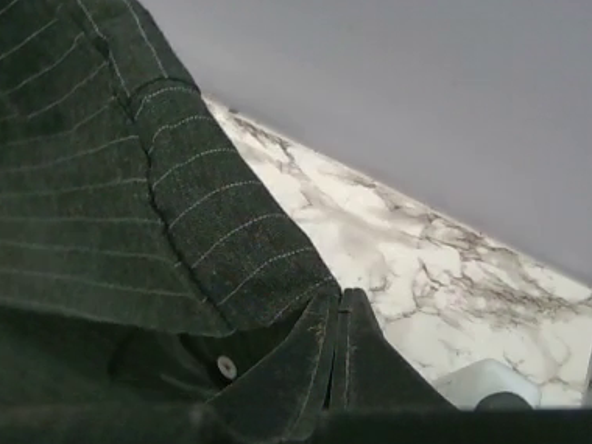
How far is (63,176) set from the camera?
225mm

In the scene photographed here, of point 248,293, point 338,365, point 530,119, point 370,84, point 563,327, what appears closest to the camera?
point 338,365

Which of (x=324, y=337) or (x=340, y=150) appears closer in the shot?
(x=324, y=337)

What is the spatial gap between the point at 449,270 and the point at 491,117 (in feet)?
0.55

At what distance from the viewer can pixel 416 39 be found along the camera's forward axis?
42.5 centimetres

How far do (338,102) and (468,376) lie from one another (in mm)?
258

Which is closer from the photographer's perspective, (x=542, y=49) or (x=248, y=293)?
(x=248, y=293)

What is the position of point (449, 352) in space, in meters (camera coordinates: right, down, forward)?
(0.137, 0.117, 0.535)

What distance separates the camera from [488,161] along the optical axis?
1.646ft

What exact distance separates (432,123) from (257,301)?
0.37 m

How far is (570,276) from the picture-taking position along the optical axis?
0.58 meters

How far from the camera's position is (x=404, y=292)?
0.55 m

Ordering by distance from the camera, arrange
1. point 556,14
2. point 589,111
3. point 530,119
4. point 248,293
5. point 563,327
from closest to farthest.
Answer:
point 248,293
point 556,14
point 589,111
point 530,119
point 563,327

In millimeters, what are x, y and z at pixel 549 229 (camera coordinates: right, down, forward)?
(234, 7, 545)

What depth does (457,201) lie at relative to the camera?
571mm

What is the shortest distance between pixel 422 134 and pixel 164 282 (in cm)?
36.4

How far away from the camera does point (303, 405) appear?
80 mm

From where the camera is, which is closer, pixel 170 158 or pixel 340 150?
pixel 170 158

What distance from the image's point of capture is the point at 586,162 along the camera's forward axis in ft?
1.48

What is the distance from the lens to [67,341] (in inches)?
8.65

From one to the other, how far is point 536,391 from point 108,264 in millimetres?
278

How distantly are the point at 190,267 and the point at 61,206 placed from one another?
6.8cm

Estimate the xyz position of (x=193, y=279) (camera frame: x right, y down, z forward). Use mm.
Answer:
(-29, 17, 183)
